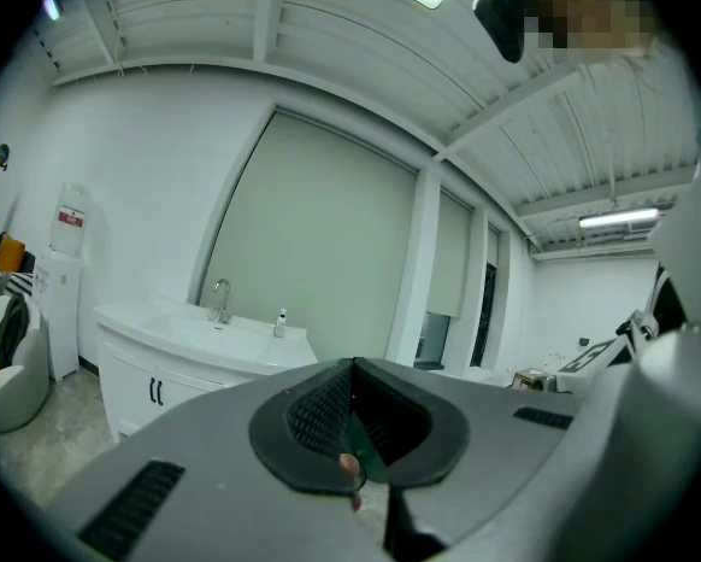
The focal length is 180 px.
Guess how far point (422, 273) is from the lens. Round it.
59 in
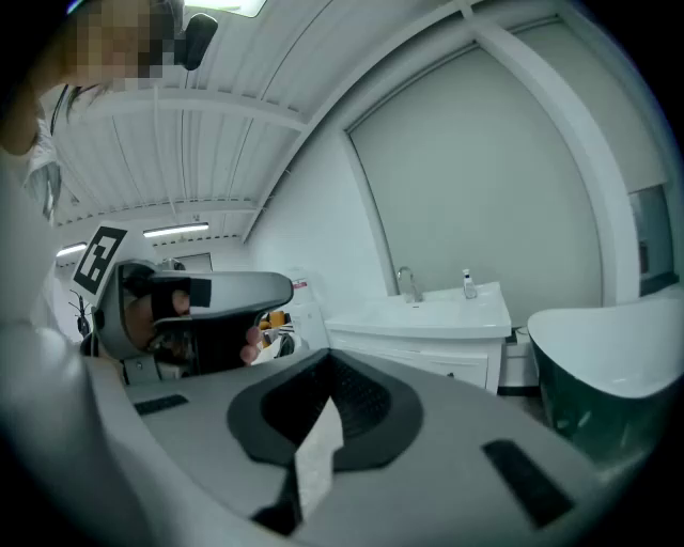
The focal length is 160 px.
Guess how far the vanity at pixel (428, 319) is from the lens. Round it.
26 in
